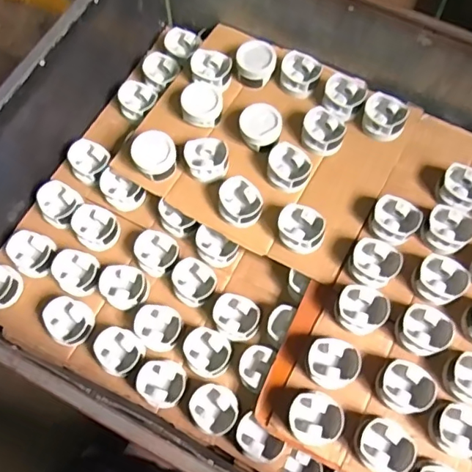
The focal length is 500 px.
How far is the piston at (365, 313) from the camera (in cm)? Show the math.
Endpoints: (334, 309), (390, 309)
True size: about 8.9 cm
Size in pixels = 390 - 334 = 56 px
Distance from the camera = focal length * true size / size in pixels = 500 * 8.9 / 56 = 79.5 cm
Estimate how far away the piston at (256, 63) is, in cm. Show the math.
Endpoints: (256, 39), (256, 88)
True size: about 9.4 cm
Size in pixels = 88 - 39 = 49 px
Distance from the camera = focal length * true size / size in pixels = 500 * 9.4 / 49 = 95.9 cm
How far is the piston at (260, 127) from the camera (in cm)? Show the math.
Endpoints: (259, 102), (259, 151)
True size: about 8.9 cm
Size in pixels = 151 - 102 = 49 px
Distance from the camera = focal length * true size / size in pixels = 500 * 8.9 / 49 = 90.8 cm
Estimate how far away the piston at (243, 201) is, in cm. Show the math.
Endpoints: (240, 175), (240, 228)
True size: about 9.1 cm
Size in pixels = 228 - 175 = 53 px
Distance from the camera = focal length * true size / size in pixels = 500 * 9.1 / 53 = 85.8 cm
